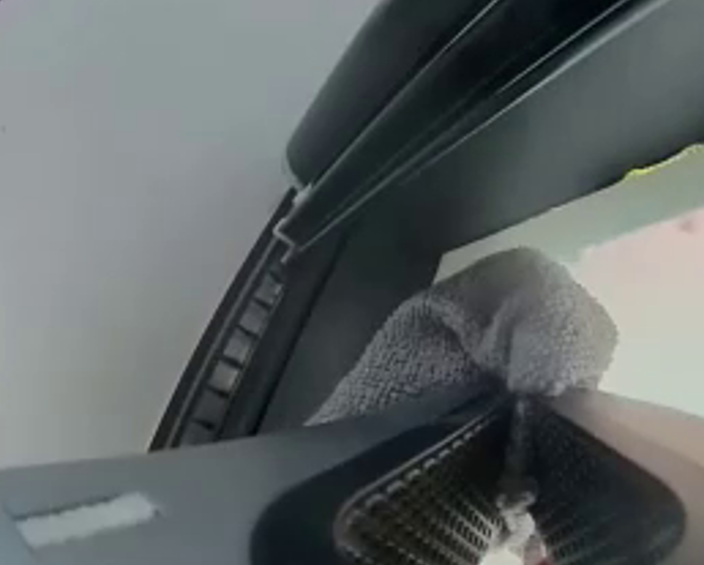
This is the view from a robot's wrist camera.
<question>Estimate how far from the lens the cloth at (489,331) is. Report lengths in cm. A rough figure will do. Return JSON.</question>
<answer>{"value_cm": 11}</answer>
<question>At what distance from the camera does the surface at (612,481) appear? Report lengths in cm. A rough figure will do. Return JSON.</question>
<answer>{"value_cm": 7}</answer>
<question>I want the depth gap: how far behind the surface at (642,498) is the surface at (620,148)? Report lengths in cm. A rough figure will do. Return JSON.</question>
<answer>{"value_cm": 6}</answer>
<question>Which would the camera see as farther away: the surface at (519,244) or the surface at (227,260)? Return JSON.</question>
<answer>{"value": "surface at (227,260)"}</answer>
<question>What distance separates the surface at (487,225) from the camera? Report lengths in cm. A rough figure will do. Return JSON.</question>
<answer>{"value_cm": 21}</answer>
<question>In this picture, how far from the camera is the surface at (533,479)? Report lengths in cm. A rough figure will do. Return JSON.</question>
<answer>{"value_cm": 10}</answer>
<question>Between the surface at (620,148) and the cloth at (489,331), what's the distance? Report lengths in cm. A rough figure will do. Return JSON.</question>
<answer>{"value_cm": 8}</answer>
